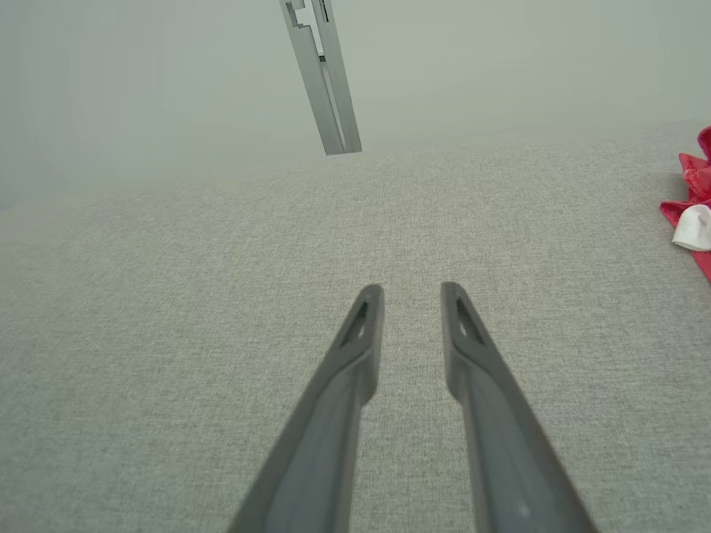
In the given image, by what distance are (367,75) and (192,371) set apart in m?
0.60

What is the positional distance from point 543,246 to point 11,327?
40.2 centimetres

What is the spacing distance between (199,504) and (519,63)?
712mm

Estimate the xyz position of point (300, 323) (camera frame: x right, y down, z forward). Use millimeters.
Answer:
(-34, 35, 232)

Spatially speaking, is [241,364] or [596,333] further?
[241,364]

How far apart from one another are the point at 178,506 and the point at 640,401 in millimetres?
220

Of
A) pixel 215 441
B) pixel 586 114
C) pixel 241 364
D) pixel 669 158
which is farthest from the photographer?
pixel 586 114

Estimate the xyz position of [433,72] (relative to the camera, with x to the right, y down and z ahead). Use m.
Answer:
(0.137, -0.342, 0.629)

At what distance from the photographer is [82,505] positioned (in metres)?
0.19

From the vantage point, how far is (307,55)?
649 mm

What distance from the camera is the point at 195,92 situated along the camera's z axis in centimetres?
72.8

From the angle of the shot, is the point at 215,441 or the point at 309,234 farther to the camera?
the point at 309,234

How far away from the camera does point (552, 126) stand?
647mm

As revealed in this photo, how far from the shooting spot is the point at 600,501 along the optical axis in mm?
134

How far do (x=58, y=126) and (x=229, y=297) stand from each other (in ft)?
2.77

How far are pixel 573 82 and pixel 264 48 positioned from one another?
1.789 ft

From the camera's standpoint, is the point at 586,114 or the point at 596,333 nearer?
the point at 596,333

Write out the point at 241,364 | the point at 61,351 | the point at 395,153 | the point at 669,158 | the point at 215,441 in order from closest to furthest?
the point at 215,441
the point at 241,364
the point at 61,351
the point at 669,158
the point at 395,153

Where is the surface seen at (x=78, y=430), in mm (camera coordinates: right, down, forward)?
(-154, 92, 217)

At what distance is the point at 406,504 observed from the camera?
0.15 meters

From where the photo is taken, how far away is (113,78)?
2.417 ft

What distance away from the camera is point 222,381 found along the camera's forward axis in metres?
0.22

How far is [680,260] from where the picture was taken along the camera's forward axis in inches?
8.00
